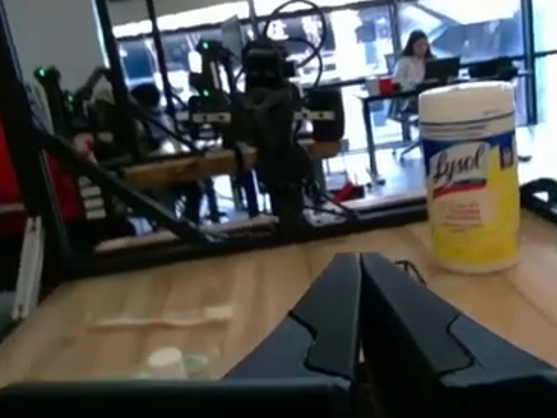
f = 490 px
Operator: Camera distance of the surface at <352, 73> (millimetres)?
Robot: 4529 mm.
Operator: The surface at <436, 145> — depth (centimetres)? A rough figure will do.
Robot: 54 cm.
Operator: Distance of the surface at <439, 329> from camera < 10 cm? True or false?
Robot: True.
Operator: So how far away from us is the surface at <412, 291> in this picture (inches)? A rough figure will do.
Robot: 3 in.
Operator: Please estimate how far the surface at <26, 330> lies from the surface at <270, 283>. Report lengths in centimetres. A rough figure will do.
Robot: 30 cm.
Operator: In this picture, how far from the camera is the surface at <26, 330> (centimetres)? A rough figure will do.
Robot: 63 cm.
